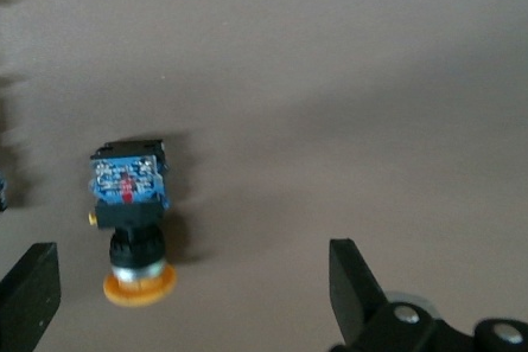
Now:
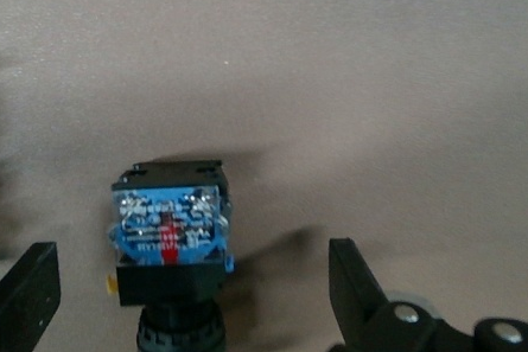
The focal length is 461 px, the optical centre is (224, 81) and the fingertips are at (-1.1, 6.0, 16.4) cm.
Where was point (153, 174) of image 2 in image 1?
[116, 149]
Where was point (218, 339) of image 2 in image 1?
[160, 248]
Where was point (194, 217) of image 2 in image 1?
[141, 174]
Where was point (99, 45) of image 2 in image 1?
[79, 67]
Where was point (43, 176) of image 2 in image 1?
[46, 151]
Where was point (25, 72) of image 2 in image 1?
[31, 85]
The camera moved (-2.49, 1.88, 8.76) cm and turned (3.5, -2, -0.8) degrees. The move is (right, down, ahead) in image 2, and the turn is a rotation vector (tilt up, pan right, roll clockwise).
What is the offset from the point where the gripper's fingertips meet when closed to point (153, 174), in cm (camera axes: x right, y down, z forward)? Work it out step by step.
Same point in image 1: (116, 149)
Lens distortion: small, but the shift is too small to rely on once the turn is undone
Estimated depth ≈ 14.9 cm
Right of the camera = (x - centre x) · depth / focal length = (153 - 224) · 14.9 / 461 = -2.3 cm
Down from the camera = (y - centre y) · depth / focal length = (174 - 81) · 14.9 / 461 = 3.0 cm
Offset = (right, down, depth) - fingertips = (-2.3, 3.0, 14.9) - (-1.1, 6.0, 16.4) = (-1.2, -3.0, -1.5) cm
Between the fingers? no
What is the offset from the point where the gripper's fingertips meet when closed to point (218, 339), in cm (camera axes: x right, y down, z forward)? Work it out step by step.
Same point in image 1: (160, 248)
Lens distortion: small
Corrected for the turn = (160, 248) rotated by (-3.5, 2, 0.8) degrees = (172, 279)
Shift in y = 279 - 339 = -60 px
Pixels from centre = 279 - 81 = 198 px
Depth = (focal length · move down - pixels from centre · move ahead) / shift = (461 · 1.88 - 198 · 8.76) / (-60) = (866.68 - 1734.48) / (-60) = -867.8 / (-60) = 14.5 cm
Right of the camera = (x - centre x) · depth / focal length = (218 - 224) · 14.5 / 461 = -0.2 cm
Down from the camera = (y - centre y) · depth / focal length = (339 - 81) · 14.5 / 461 = 8.1 cm
Offset = (right, down, depth) - fingertips = (-0.2, 8.1, 14.5) - (-1.1, 6.0, 16.4) = (0.9, 2.1, -1.9) cm
Between the fingers? no
